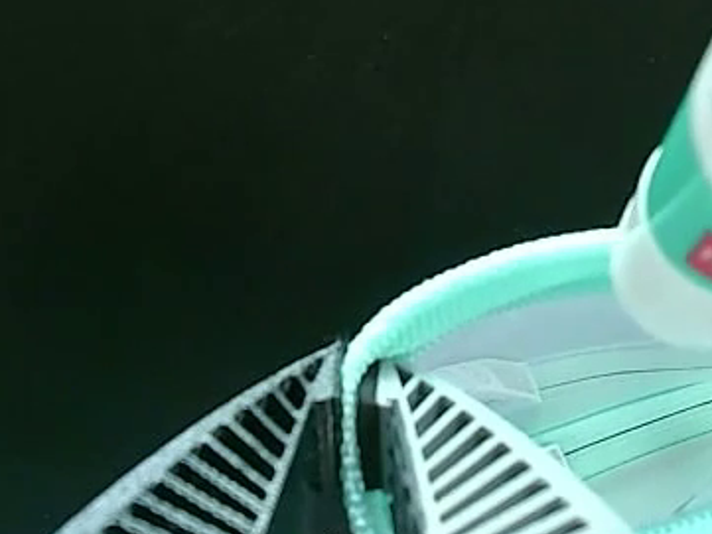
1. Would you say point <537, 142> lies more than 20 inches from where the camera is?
no
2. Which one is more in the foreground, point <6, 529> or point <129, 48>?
point <6, 529>
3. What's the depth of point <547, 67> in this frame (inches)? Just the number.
15.0
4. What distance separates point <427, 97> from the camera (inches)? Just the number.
15.4
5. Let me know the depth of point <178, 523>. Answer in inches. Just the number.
3.9
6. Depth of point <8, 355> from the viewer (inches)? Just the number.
15.4
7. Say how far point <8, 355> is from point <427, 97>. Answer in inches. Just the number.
8.2
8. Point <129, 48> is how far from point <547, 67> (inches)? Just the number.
8.0
